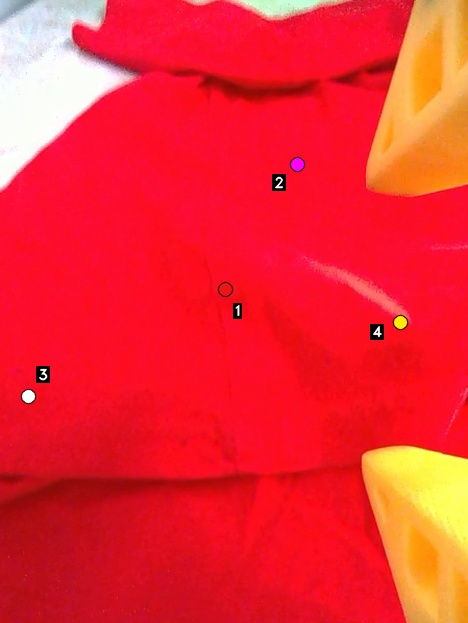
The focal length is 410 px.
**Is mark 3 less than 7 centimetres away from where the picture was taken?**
No.

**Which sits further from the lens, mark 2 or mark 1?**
Mark 2 is further.

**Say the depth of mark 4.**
Approximately 17.5 centimetres.

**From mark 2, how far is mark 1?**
It's about 11.4 centimetres.

